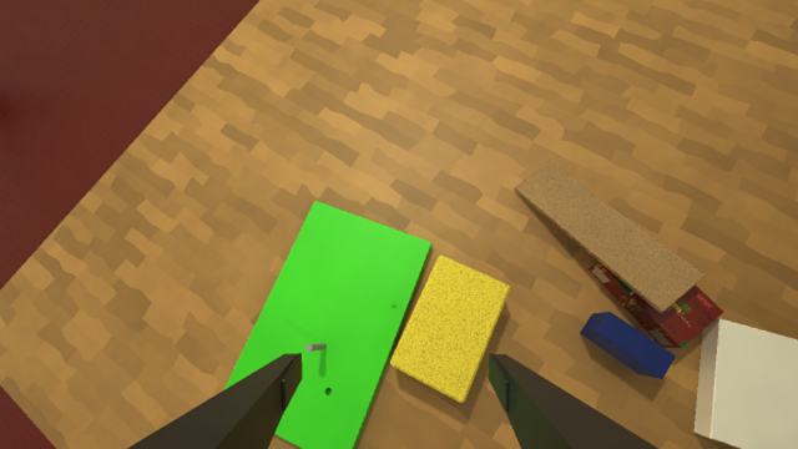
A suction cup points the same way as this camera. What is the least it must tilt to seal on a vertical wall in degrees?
72
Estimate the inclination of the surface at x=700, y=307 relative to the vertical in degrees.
90
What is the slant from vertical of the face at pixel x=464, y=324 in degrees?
90
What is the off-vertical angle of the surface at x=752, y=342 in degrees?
90
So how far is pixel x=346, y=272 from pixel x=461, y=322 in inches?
5
